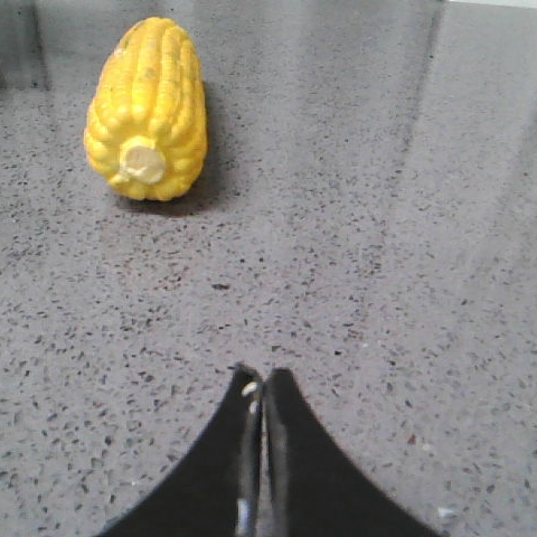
tool tip to the yellow corn, distance please
Tell me briefly.
Answer:
The separation between the fingertips and the yellow corn measures 13.1 centimeters.
